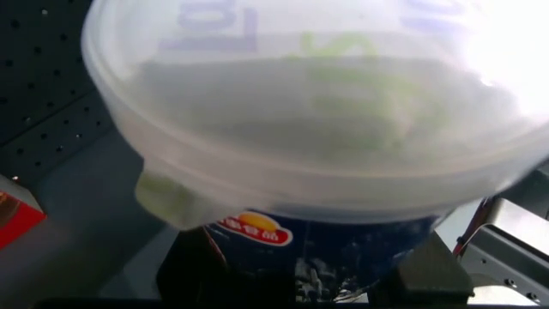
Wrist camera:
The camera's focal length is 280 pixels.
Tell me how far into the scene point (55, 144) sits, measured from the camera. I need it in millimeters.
roughly 311 mm
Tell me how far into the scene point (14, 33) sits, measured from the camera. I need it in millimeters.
roughly 241 mm
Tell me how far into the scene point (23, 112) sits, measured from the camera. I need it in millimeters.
roughly 274 mm
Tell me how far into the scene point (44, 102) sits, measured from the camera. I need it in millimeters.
roughly 284 mm
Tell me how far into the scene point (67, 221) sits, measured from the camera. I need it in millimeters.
roughly 287 mm
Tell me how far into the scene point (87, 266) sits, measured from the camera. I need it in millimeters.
roughly 261 mm
